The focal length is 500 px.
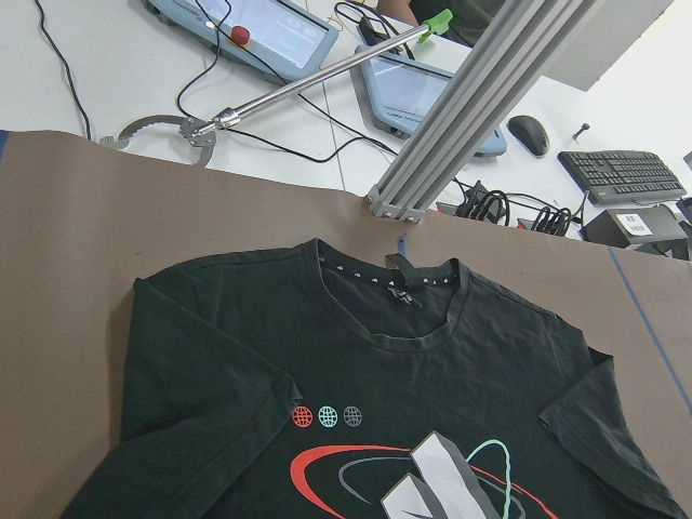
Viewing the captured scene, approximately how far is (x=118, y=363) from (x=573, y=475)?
1.435 ft

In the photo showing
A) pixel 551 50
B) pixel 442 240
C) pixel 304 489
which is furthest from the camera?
pixel 442 240

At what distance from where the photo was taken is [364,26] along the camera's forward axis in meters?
1.047

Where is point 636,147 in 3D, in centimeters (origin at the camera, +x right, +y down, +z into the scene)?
(78.0, -30.9, 135.1)

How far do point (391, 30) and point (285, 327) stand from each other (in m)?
0.869

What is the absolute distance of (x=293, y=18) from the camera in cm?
90.9

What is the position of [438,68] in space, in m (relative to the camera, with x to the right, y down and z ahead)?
(0.191, -0.402, 1.044)

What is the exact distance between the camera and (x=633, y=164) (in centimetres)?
122.4

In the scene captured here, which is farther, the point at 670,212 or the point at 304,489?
the point at 670,212

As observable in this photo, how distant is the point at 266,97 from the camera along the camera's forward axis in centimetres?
74.1

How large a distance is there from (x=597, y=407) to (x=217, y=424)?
1.368 ft

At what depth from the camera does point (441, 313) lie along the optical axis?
547 millimetres

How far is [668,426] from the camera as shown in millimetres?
602

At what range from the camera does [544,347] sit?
584mm

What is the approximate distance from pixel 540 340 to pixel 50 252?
50.9 cm

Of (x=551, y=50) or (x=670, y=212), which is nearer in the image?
(x=551, y=50)

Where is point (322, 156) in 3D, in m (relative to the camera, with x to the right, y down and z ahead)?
(-0.037, -0.165, 0.780)

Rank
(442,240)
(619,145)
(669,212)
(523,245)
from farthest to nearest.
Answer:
(619,145) > (669,212) > (523,245) > (442,240)

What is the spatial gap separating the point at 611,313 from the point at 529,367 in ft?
0.694

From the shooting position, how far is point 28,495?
311 mm

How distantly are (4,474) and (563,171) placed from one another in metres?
1.090

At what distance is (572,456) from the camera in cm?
51.1

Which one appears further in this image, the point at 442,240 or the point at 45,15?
the point at 45,15
